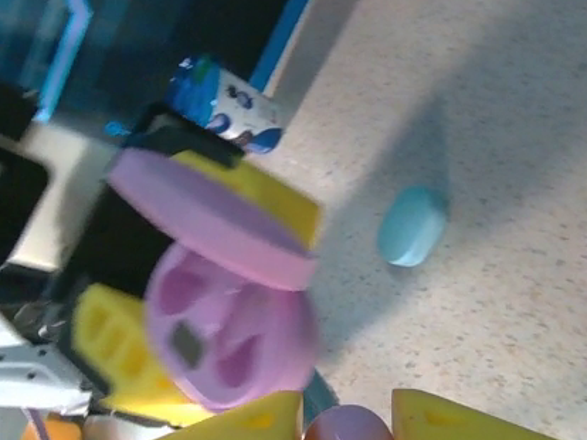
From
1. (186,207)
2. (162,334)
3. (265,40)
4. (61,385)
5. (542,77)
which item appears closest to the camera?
(186,207)

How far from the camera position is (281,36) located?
69.8 centimetres

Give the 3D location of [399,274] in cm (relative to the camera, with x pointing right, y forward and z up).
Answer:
(8.0, 41.7, -4.1)

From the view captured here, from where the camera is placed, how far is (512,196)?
1.151ft

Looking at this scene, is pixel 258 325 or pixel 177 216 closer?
pixel 177 216

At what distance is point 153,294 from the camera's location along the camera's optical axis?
0.165 m

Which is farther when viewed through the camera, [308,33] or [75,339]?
[308,33]

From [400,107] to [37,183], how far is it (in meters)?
0.339

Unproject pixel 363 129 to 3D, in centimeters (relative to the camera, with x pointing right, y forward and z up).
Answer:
(6.4, 50.1, 8.2)

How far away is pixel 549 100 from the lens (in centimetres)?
34.5

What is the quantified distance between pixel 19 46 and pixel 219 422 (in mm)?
662

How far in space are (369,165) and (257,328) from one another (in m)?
0.359

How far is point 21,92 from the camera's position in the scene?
187 millimetres

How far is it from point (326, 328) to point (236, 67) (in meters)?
0.407

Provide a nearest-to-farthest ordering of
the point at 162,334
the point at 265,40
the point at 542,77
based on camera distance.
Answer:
the point at 162,334
the point at 542,77
the point at 265,40

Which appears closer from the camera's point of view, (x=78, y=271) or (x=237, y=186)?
(x=237, y=186)

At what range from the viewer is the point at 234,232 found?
11.3cm

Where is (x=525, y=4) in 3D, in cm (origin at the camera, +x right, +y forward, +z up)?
(16.6, 38.2, 15.4)

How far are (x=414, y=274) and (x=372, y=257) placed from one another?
0.051 m

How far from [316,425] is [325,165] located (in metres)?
0.455

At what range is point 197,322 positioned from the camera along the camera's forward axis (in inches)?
5.88

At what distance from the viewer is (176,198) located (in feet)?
0.384

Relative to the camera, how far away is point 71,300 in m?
0.194
